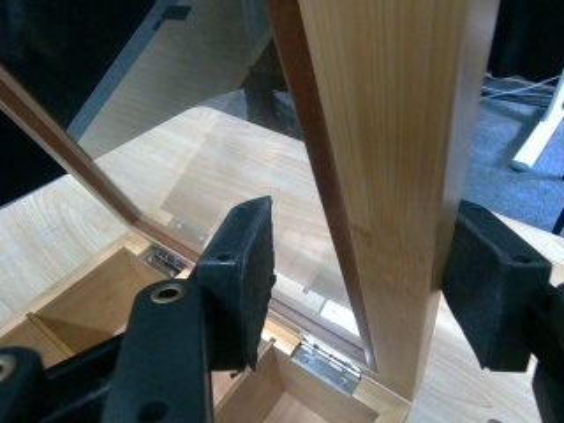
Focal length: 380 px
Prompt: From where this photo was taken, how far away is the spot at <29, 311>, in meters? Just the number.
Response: 0.253

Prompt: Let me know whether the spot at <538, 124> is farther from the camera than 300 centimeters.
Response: nope

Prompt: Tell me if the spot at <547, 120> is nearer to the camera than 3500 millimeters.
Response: yep

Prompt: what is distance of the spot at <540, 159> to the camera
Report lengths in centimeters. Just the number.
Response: 134.0

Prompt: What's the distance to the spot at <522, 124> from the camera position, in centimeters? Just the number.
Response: 152.6

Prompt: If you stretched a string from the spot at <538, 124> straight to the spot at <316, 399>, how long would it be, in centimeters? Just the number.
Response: 166.0

